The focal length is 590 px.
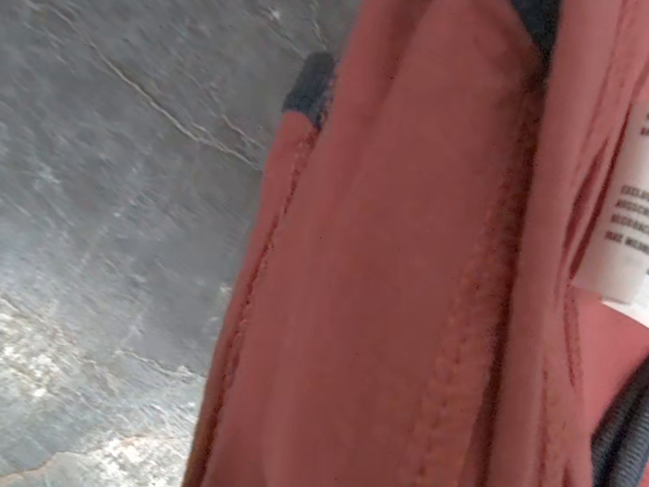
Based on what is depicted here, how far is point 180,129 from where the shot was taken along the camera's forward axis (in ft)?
0.543

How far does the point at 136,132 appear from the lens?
16.4 cm

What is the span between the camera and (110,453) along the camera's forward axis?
170 millimetres

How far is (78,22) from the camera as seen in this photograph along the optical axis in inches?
6.32

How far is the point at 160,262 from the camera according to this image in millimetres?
167

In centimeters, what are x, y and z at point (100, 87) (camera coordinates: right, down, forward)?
(-5.3, -3.5, 16.2)

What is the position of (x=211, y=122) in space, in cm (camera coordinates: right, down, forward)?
(-2.8, -2.9, 16.6)

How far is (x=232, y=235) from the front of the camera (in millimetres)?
169

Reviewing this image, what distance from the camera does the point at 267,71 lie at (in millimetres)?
167

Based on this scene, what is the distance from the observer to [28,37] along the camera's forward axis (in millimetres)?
159

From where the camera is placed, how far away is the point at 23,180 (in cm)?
16.2
